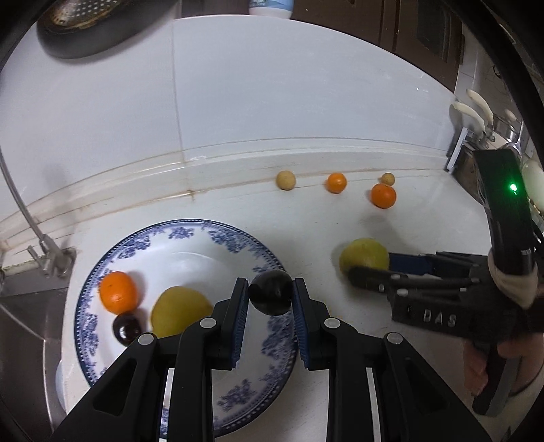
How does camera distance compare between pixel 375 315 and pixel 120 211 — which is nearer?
pixel 375 315

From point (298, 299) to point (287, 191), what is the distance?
0.22m

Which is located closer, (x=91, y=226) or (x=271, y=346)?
(x=271, y=346)

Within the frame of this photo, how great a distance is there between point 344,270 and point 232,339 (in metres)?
0.14

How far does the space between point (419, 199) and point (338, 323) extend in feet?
1.22

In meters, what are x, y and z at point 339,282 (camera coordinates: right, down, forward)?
(0.070, 0.051, 0.197)

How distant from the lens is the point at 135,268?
0.604 ft

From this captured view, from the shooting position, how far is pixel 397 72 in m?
0.24

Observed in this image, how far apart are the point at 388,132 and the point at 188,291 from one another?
1.405ft

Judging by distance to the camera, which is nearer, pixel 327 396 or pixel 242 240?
pixel 327 396

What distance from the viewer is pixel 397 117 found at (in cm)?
31.4

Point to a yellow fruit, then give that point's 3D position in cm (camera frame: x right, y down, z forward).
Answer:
[179,309], at (-6.1, 5.3, 12.4)

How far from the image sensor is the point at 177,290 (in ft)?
0.44

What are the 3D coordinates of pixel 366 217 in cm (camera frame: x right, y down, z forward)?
(13.4, -1.8, 27.0)

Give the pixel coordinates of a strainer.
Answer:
(85, 20)

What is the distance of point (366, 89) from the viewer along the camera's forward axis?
0.26 metres

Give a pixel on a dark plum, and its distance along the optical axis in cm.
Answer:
(271, 292), 11.2 cm

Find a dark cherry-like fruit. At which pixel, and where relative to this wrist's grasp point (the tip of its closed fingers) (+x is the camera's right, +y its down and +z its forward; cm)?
(126,328), offset (-11.2, 4.2, -0.8)

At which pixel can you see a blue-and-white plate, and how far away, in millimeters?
[190,234], 216 millimeters

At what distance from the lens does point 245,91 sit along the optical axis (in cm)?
22.2

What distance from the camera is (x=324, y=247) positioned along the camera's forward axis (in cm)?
22.9

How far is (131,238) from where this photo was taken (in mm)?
201
